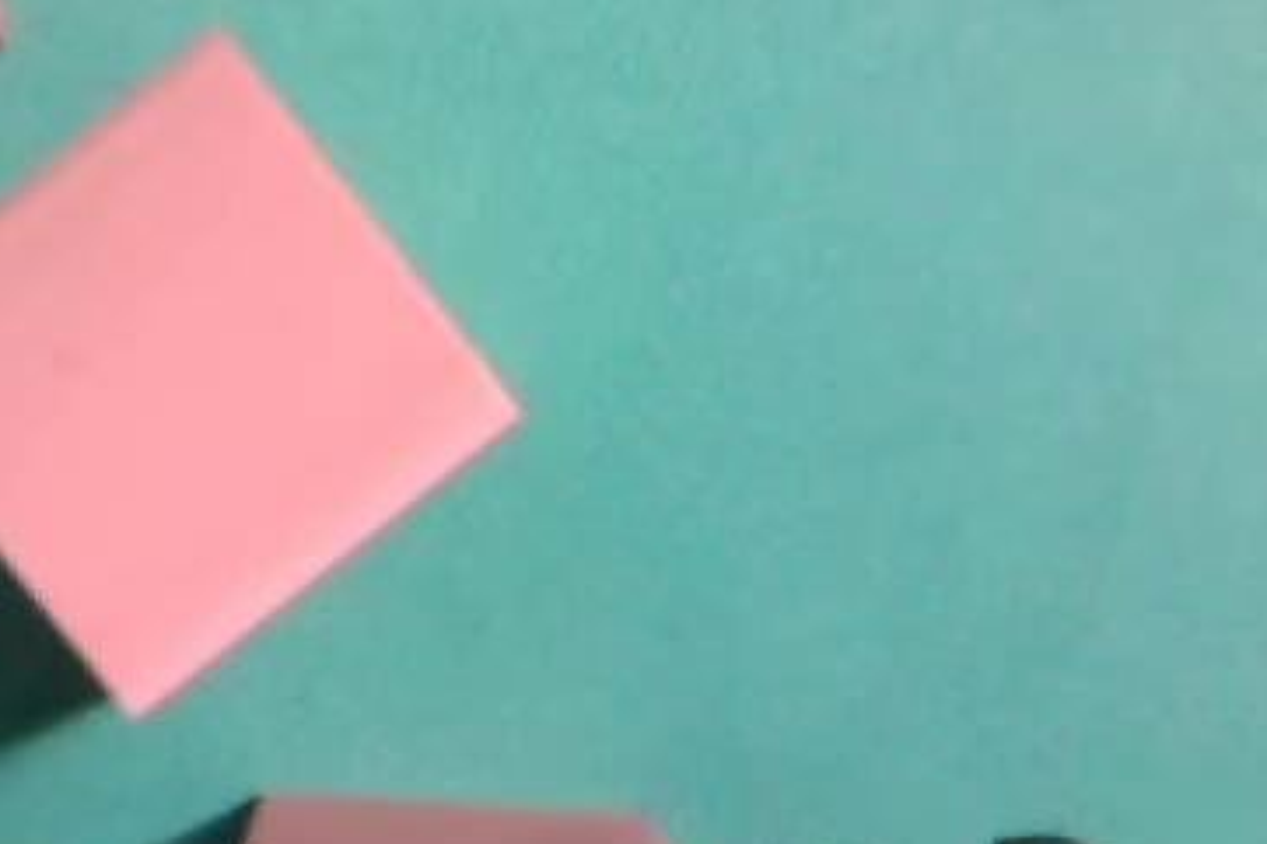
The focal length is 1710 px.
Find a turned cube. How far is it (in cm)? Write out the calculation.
Location: (173, 362)
Edges: (25, 187), (332, 569)
Size in pixels = sqrt((332 - 25)^2 + (569 - 187)^2) = 490 px
Real size: about 2.9 cm
Depth = focal length * real size / size in pixels = 1710 * 2.9 / 490 = 10.1 cm
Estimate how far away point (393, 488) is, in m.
0.103
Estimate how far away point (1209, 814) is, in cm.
13.4
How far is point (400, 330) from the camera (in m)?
0.103
